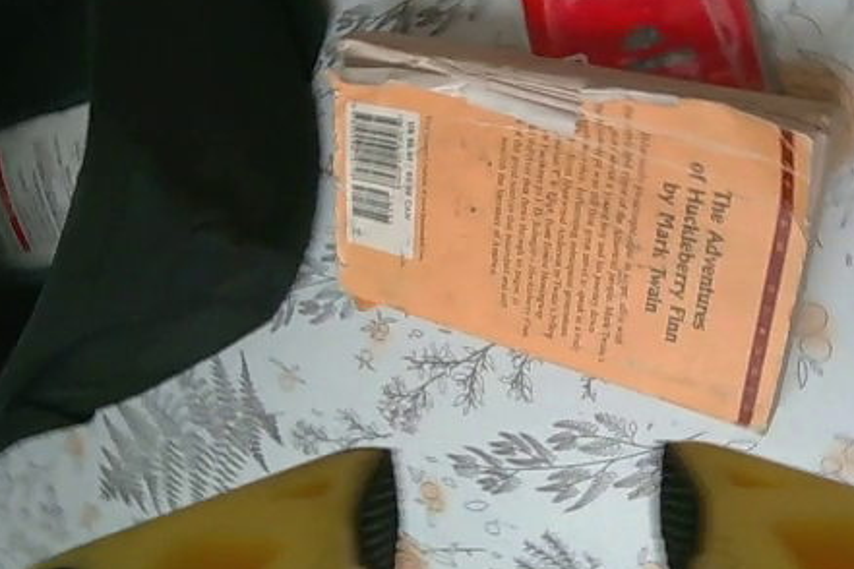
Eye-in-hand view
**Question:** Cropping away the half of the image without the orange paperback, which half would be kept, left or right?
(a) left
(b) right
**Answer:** (b)

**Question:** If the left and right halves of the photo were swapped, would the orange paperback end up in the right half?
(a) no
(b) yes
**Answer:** (a)

